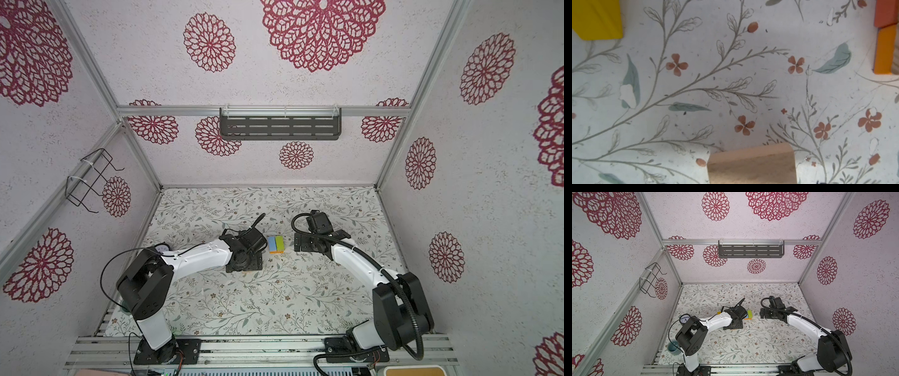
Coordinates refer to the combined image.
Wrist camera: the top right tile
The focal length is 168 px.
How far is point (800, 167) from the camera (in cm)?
12.8
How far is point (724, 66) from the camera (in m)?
0.118
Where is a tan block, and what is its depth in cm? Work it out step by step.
Location: (751, 174)
Opposite edges: (709, 180), (795, 166)
Size in the image = sqrt((795 - 709)^2 + (180 - 166)^2) = 87 px
Actual size ≈ 5.6 cm
Distance from the camera = focal length * actual size / size in the image = 168 * 5.6 / 87 = 10.8 cm
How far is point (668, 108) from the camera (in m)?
0.121
